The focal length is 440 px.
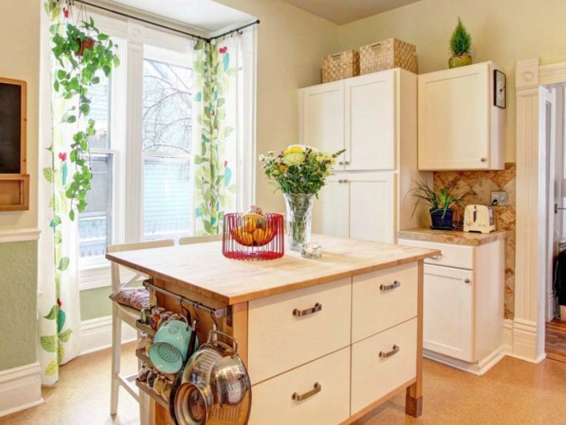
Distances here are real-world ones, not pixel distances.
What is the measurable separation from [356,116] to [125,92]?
1.79 meters

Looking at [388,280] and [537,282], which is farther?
[537,282]

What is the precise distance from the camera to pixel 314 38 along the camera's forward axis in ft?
13.3

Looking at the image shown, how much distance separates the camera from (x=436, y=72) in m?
3.43

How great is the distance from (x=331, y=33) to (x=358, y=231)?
1.96 m

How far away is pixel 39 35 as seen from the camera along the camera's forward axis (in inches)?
90.4

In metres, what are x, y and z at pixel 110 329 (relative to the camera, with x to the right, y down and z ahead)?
(-1.32, 0.90, 3.26)

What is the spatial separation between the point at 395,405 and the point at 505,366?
1116 mm

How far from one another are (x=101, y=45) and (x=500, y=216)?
311cm

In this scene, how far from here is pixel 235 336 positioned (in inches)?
57.1

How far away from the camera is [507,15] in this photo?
11.1ft

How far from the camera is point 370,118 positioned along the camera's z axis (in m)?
3.45

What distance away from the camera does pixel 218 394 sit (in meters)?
1.34

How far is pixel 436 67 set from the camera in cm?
372

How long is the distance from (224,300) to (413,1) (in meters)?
3.43

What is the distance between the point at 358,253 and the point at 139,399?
1245 mm

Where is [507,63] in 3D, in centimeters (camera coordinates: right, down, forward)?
(162, -108, 339)

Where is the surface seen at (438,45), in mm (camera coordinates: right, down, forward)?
(1247, -1352, 3713)

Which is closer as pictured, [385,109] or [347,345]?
[347,345]

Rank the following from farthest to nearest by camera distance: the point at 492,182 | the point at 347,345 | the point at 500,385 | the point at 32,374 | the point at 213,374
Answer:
1. the point at 492,182
2. the point at 500,385
3. the point at 32,374
4. the point at 347,345
5. the point at 213,374

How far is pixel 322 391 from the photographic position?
1.79 meters

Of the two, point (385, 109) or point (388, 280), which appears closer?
point (388, 280)

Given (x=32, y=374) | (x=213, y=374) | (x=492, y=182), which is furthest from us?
(x=492, y=182)
